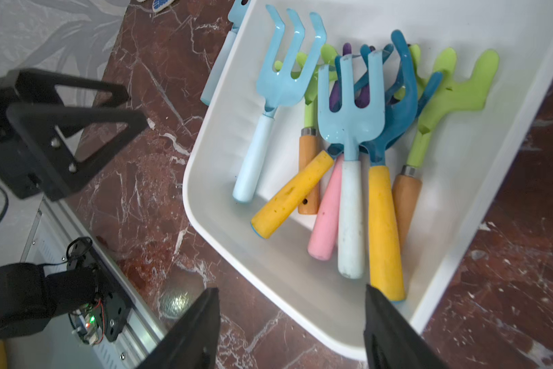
- Measuring sideways from the storage box at (511, 7), which edge of the frame, left or right, could a ruler reach in the shortest distance?
A) left
B) right
- B) right
- Which side should I shove the yellow handle at (386, 274) from, right or left, so it slides out of the frame across the closer side edge?
A) left
B) right
- A) left
